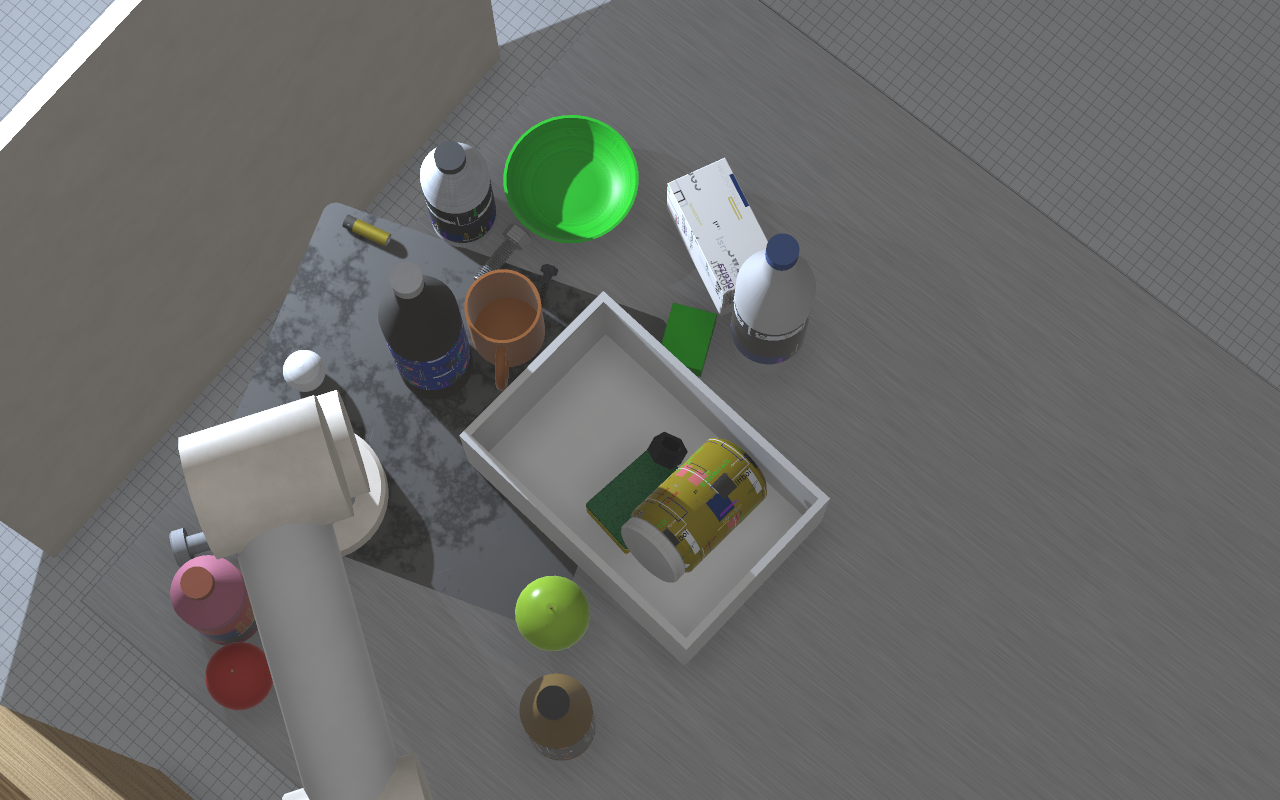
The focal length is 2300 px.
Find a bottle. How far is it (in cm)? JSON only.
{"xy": [558, 716], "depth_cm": 205.6}
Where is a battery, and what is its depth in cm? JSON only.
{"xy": [366, 230], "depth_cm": 237.3}
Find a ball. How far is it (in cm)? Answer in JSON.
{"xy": [304, 370], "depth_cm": 230.9}
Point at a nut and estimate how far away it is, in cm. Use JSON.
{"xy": [667, 450], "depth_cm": 226.6}
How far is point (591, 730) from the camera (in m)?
2.183
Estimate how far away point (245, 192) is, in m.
2.869
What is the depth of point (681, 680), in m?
2.275
